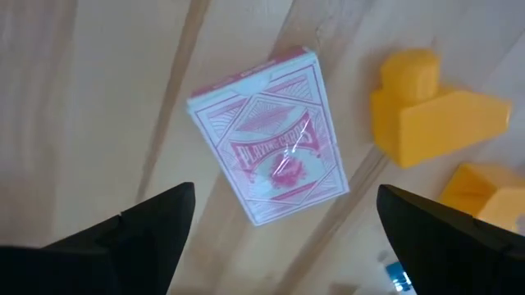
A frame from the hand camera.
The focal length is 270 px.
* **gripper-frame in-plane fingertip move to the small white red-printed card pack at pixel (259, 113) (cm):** left 1.2 / up 2.7
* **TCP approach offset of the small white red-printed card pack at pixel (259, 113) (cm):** 3.1
